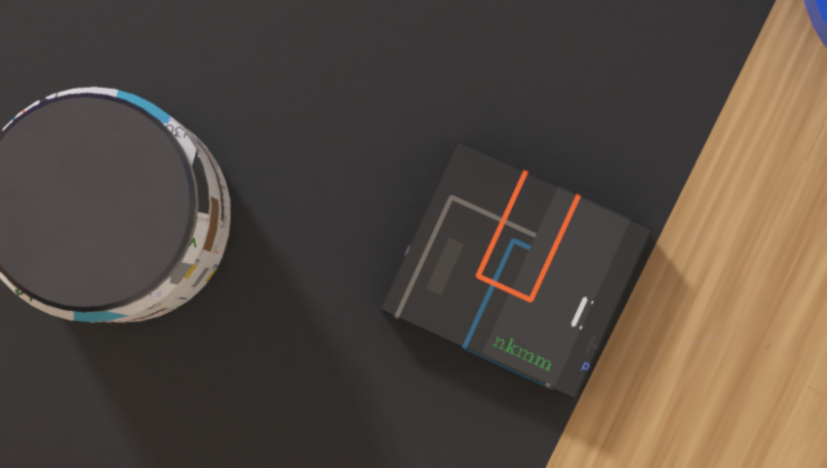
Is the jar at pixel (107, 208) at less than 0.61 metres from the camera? No
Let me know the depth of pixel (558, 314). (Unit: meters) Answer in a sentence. The estimated depth of pixel (558, 314) from the camera is 1.054 metres.
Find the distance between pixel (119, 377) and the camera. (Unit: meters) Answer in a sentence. From where the picture was taken, pixel (119, 377) is about 1.084 metres away.
